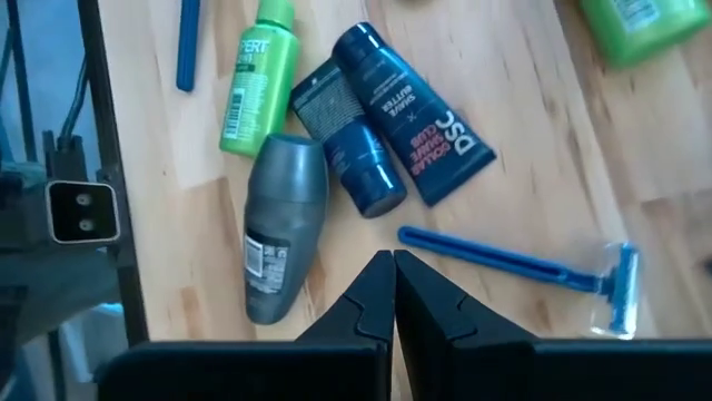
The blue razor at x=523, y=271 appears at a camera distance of 181 mm.
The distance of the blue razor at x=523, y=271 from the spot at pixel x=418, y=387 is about 126 mm.
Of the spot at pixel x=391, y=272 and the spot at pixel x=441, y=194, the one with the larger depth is the spot at pixel x=441, y=194.
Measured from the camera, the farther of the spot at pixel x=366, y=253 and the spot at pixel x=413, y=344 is the spot at pixel x=366, y=253.
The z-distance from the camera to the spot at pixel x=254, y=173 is 190 mm.
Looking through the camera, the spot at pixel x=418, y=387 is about 76 mm away.
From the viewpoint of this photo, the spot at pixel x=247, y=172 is 242 mm away.
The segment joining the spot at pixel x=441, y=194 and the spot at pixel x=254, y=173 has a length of 101 mm.
